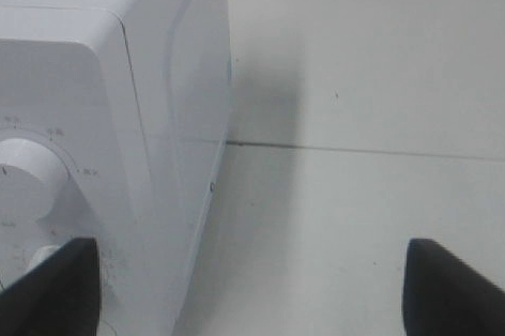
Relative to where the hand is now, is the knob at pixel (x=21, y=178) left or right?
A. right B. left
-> B.
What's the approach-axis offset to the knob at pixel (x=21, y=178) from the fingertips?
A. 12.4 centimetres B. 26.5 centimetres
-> A.
